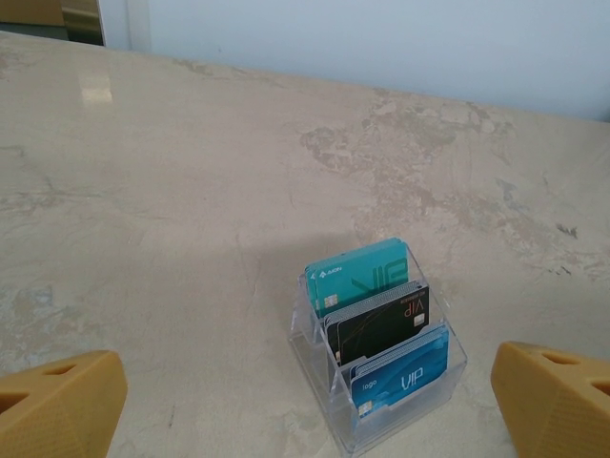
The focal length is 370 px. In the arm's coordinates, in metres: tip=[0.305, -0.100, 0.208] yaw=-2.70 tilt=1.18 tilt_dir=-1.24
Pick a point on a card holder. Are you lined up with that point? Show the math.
Card holder: at (358, 426)
Spot straight below the gripper: below the picture
Error right in the picture ≈ 0.079 m
Error up in the picture ≈ 0.021 m
Picture right, in the arm's axes = (cos(yaw), sin(yaw)) = (cos(-2.70), sin(-2.70)) = (-0.904, -0.427)
Picture up, in the arm's axes = (-sin(yaw), cos(yaw)) = (0.427, -0.904)
Move = error right × picture right + error up × picture up = 0.079 × (-0.904, -0.427) + 0.021 × (0.427, -0.904) = (-0.062, -0.053) m
Goal = tip + move = (0.305, -0.100) + (-0.062, -0.053) = (0.243, -0.153) m
Distance to move = √((-0.062)² + (-0.053)²) = 0.082 m
Lined up (within 0.02 m)? 0.082 ≥ 0.02, so no
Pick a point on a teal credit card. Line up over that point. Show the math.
Teal credit card: at (344, 279)
Spot straight below the gripper: below the picture
Error right in the picture ≈ 0.064 m
Error up in the picture ≈ 0.112 m
Picture right, in the arm's axes = (cos(yaw), sin(yaw)) = (cos(-2.70), sin(-2.70)) = (-0.904, -0.427)
Picture up, in the arm's axes = (-sin(yaw), cos(yaw)) = (0.427, -0.904)
Move = error right × picture right + error up × picture up = 0.064 × (-0.904, -0.427) + 0.112 × (0.427, -0.904) = (-0.010, -0.129) m
Goal = tip + move = (0.305, -0.100) + (-0.010, -0.129) = (0.295, -0.229) m
Distance to move = √((-0.010)² + (-0.129)²) = 0.129 m
Lined up before moving (within 0.02 m)? 0.129 ≥ 0.02, so no
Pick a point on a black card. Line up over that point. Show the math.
Black card: at (369, 333)
Spot straight below the gripper: below the picture
Error right in the picture ≈ 0.085 m
Error up in the picture ≈ 0.078 m
Picture right, in the arm's axes = (cos(yaw), sin(yaw)) = (cos(-2.70), sin(-2.70)) = (-0.904, -0.427)
Picture up, in the arm's axes = (-sin(yaw), cos(yaw)) = (0.427, -0.904)
Move = error right × picture right + error up × picture up = 0.085 × (-0.904, -0.427) + 0.078 × (0.427, -0.904) = (-0.044, -0.107) m
Goal = tip + move = (0.305, -0.100) + (-0.044, -0.107) = (0.261, -0.207) m
Distance to move = √((-0.044)² + (-0.107)²) = 0.116 m
Lined up before moving (within 0.02 m)? 0.116 ≥ 0.02, so no
